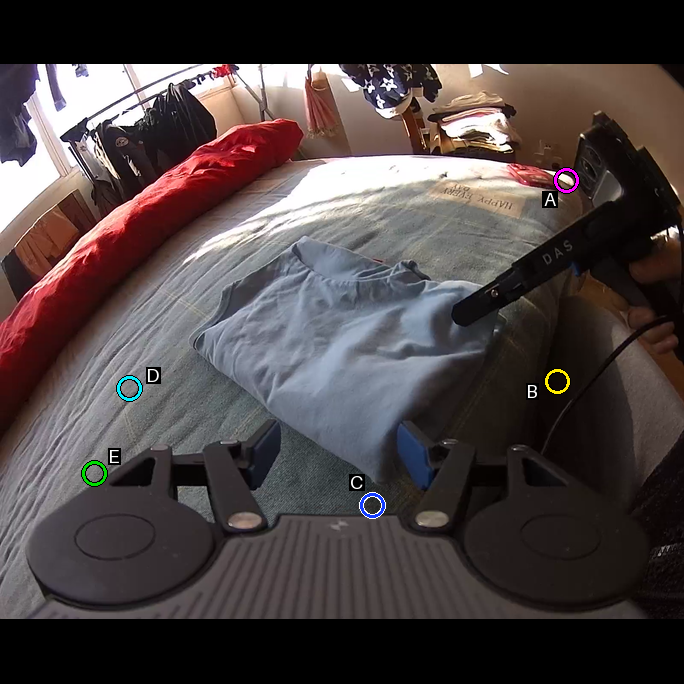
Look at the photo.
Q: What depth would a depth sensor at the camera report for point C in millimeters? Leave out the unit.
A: 191
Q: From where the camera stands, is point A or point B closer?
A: point B
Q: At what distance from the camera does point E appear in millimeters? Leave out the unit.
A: 271
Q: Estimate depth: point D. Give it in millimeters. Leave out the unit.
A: 347
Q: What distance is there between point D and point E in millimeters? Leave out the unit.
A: 123
